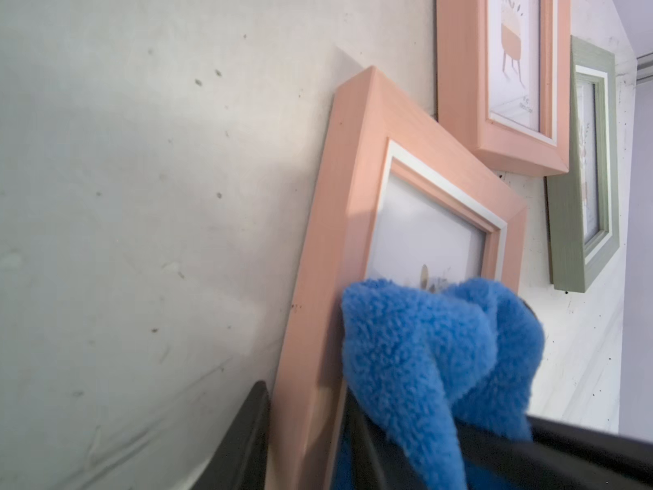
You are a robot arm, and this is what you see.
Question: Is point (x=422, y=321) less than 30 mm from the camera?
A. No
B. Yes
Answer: A

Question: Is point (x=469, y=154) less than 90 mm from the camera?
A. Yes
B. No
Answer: B

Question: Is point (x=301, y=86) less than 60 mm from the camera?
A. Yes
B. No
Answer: B

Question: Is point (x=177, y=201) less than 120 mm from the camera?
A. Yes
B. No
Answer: A

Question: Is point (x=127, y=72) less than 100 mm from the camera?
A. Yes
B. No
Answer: A

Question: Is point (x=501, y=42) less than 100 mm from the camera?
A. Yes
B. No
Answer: B

